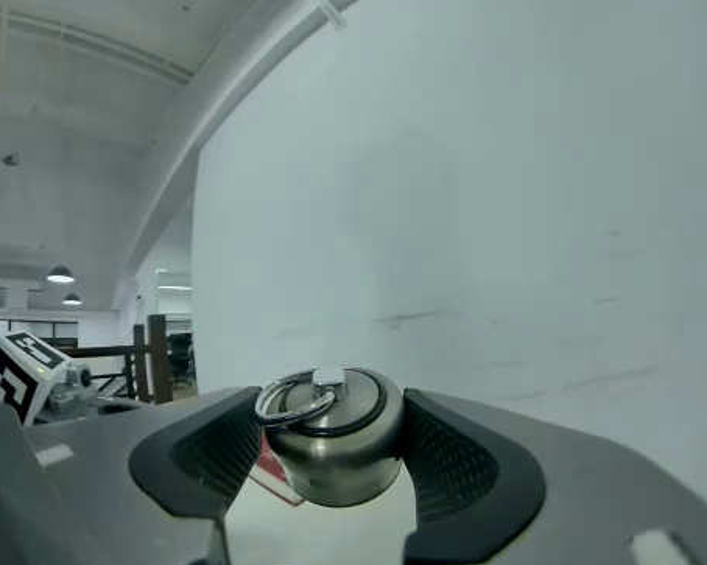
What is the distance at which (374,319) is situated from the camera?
446 millimetres

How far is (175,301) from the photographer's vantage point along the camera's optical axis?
3.822 meters

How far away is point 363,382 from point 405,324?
0.333 metres

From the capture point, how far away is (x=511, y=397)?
0.308m

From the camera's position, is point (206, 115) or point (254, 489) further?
point (206, 115)

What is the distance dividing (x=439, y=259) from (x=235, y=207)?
0.720 metres

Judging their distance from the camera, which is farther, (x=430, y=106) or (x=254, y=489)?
(x=430, y=106)

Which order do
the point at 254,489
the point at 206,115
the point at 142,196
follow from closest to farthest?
the point at 254,489, the point at 206,115, the point at 142,196

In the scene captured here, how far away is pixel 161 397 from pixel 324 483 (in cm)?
239.9

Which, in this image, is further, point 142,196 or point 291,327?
point 142,196

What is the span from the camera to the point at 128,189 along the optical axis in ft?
8.727

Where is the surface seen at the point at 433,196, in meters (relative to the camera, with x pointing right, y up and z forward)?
(0.144, 0.151, 0.396)

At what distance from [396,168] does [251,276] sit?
506 millimetres

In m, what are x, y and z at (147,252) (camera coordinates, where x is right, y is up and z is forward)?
(-2.493, 0.354, 2.244)

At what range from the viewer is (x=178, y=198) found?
146.8 centimetres

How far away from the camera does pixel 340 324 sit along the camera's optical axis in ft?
1.598

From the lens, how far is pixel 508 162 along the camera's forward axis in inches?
12.84

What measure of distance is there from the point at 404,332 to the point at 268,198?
54.1cm

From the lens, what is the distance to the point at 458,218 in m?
0.371

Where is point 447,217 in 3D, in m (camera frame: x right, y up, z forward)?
(0.162, 0.111, 0.382)

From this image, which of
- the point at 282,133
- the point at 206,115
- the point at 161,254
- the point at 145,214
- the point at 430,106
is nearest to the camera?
the point at 430,106

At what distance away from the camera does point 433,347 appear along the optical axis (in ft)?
1.253

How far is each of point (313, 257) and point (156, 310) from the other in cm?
460.9
